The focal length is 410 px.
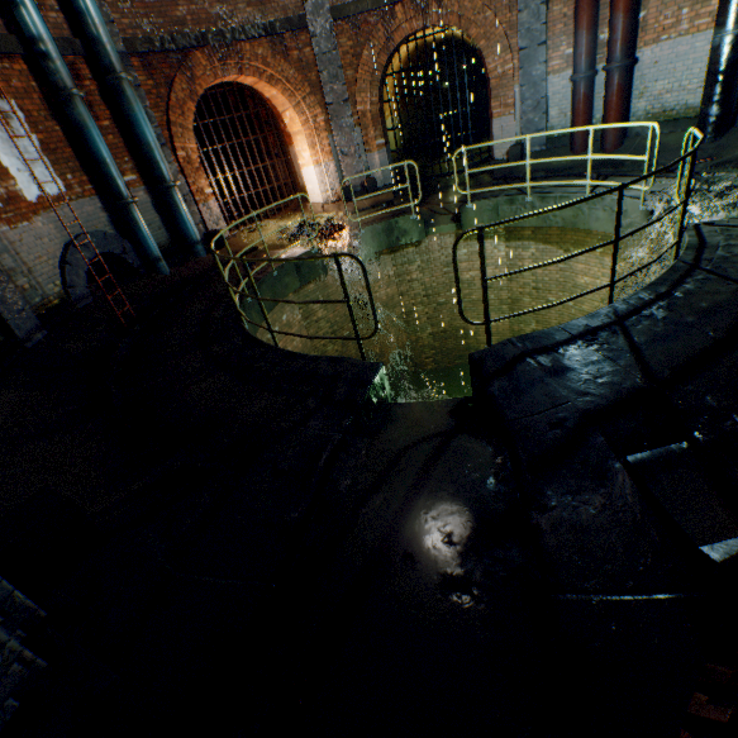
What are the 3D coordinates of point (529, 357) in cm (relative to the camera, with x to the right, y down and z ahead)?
(158, -11, 395)

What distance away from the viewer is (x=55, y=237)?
8.01 meters

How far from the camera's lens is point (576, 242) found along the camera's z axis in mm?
9420

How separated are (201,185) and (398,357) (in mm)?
7331

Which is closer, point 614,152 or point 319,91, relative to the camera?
point 614,152

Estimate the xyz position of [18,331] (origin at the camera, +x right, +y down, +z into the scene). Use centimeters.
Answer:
(-549, -59, 642)

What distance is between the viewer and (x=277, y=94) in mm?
11826

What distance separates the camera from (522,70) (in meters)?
11.0

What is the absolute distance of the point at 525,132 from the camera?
1171cm

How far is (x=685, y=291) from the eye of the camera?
14.2ft

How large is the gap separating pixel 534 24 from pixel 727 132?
5.32 m

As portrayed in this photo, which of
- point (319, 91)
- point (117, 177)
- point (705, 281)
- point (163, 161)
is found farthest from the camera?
point (319, 91)

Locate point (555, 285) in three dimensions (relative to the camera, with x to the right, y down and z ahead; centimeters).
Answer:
(478, -213, 1041)

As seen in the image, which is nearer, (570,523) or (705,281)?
(570,523)

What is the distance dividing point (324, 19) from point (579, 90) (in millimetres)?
6904

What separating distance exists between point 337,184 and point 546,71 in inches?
252

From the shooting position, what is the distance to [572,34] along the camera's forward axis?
10233 mm

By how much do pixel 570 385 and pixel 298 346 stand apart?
7.80 meters

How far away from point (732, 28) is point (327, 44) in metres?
9.10

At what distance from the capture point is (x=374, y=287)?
11.7 m

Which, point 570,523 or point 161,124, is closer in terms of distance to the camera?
point 570,523

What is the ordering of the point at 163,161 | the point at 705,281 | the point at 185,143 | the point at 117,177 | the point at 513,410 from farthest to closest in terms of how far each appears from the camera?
1. the point at 185,143
2. the point at 163,161
3. the point at 117,177
4. the point at 705,281
5. the point at 513,410

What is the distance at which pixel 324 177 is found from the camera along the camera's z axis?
13058mm
